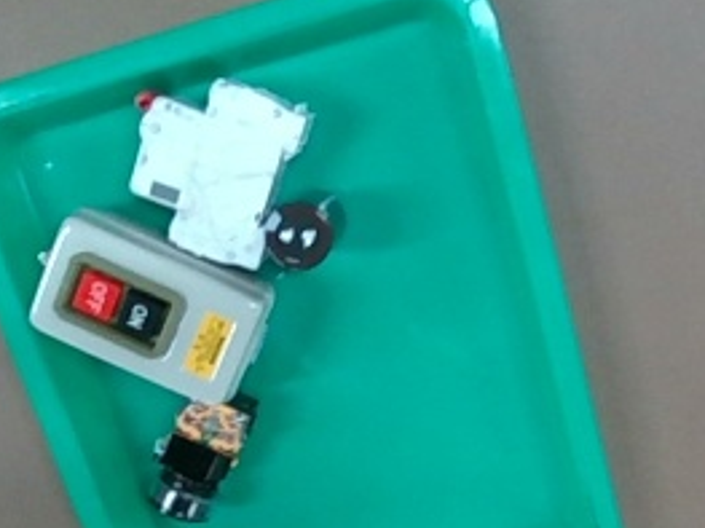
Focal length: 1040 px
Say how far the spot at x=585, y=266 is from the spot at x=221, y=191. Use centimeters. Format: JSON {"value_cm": 17.9}
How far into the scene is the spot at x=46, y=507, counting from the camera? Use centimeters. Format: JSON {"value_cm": 55.4}
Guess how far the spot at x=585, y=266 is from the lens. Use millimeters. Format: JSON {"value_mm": 511}
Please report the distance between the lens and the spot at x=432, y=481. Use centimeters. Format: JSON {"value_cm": 53.4}
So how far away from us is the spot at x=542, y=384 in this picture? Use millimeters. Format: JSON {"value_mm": 517}
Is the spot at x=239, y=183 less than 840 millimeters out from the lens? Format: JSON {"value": true}
